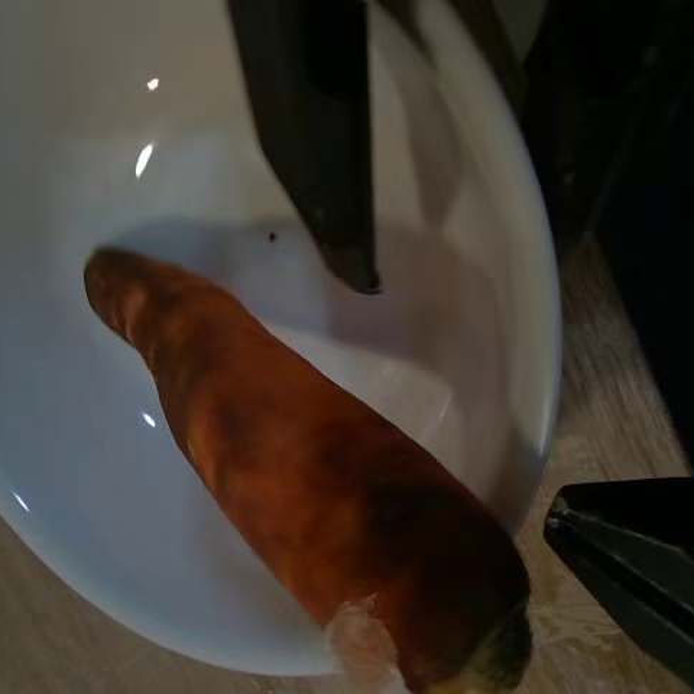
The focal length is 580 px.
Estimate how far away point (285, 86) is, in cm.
6.3
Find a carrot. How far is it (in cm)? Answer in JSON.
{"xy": [320, 490], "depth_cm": 8.2}
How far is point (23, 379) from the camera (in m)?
0.140
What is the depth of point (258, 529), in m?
0.088
